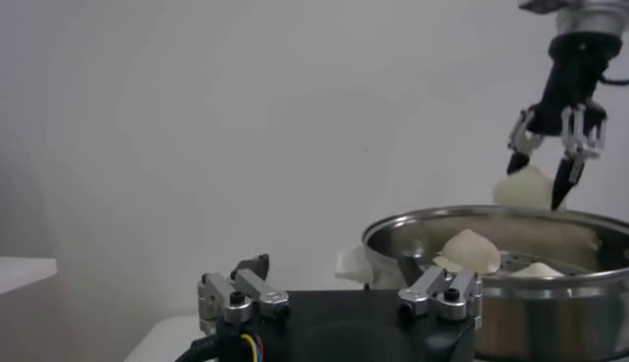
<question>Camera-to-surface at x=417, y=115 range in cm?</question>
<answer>about 68.5 cm</answer>
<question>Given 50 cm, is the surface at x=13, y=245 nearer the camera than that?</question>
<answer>no</answer>
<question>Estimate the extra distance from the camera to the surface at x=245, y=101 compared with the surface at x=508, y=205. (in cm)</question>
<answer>about 26.3 cm</answer>
